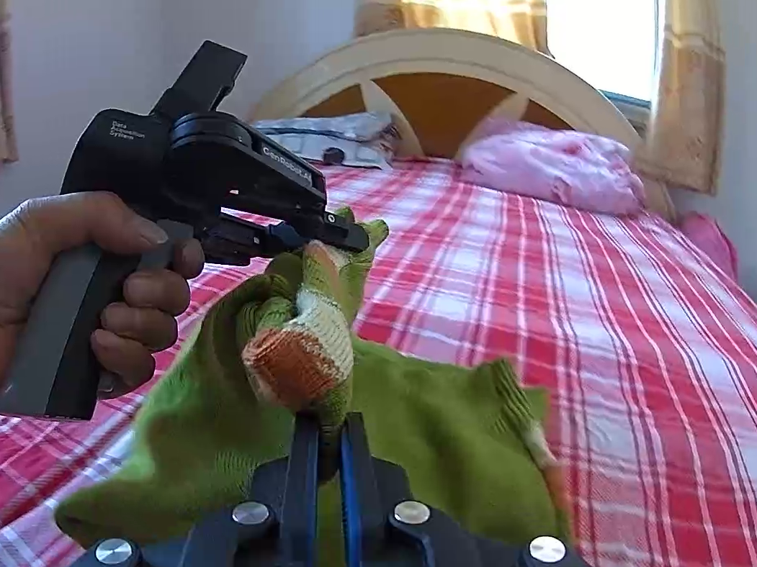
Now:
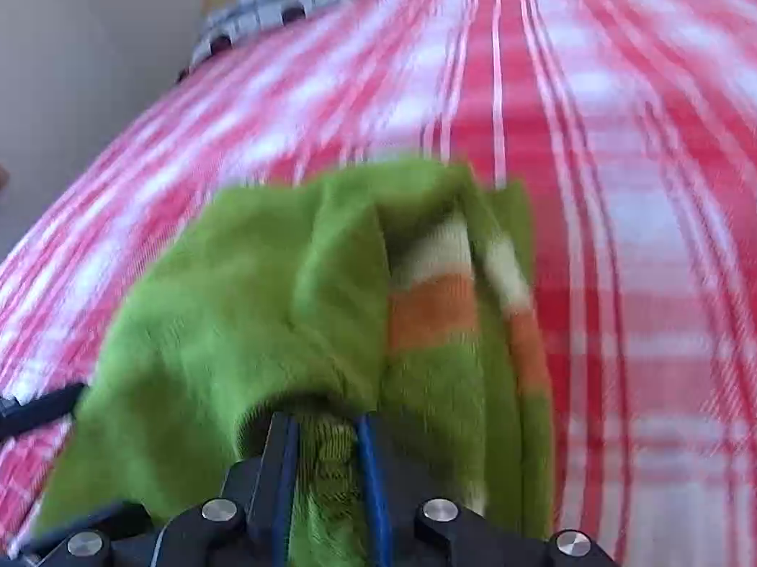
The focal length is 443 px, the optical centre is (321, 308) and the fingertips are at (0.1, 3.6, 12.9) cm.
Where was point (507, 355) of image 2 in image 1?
[546, 487]
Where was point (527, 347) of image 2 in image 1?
[557, 485]
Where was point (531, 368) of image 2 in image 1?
[561, 498]
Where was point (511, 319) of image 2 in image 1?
[546, 468]
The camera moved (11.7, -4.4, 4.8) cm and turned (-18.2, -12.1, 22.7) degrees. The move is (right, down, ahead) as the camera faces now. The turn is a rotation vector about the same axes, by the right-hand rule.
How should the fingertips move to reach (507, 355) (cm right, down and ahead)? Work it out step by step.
In image 1: (546, 487)
Lens distortion: too large to triangulate
Depth by eye ~ 14.5 cm
Right of the camera ~ 6.5 cm
Down from the camera ~ 1.6 cm
Offset = (right, down, depth) - fingertips = (6.5, 1.6, 14.5) - (0.1, 3.6, 12.9) = (6.4, -2.0, 1.6) cm
Between the fingers? no
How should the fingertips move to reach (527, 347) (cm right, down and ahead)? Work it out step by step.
In image 1: (557, 485)
Lens distortion: too large to triangulate
Depth by eye ~ 14.4 cm
Right of the camera ~ 7.3 cm
Down from the camera ~ 1.4 cm
Offset = (right, down, depth) - fingertips = (7.3, 1.4, 14.4) - (0.1, 3.6, 12.9) = (7.2, -2.2, 1.5) cm
Between the fingers? no
